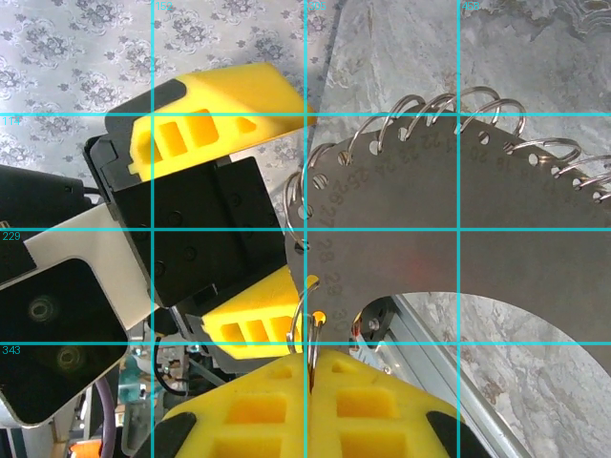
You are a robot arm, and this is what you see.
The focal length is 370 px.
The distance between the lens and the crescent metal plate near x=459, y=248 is 122 millimeters.
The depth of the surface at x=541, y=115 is 257 millimeters.
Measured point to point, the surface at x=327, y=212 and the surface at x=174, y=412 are 69 millimeters apart.
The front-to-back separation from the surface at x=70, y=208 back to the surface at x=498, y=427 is 87 millimeters.
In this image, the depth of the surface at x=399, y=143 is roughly 118 millimeters.
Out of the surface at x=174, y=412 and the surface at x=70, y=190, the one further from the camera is the surface at x=70, y=190.
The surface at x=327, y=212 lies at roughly 115 millimeters from the camera.
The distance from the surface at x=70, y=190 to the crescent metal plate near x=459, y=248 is 192 millimeters.
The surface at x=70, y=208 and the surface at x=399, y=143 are 169 millimeters apart.
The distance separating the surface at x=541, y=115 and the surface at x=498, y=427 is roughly 231 millimeters.
